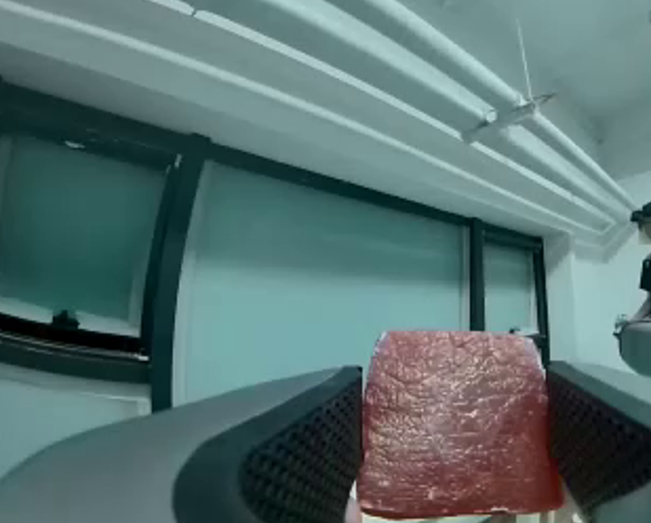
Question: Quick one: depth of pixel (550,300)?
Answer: 6.9 ft.

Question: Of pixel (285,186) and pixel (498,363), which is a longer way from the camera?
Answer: Pixel (285,186).

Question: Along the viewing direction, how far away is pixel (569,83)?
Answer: 6.6 ft.

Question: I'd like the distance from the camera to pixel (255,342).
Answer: 4.7 ft.

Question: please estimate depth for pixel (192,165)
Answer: 4.2 ft.

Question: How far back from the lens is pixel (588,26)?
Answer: 4.6 ft.

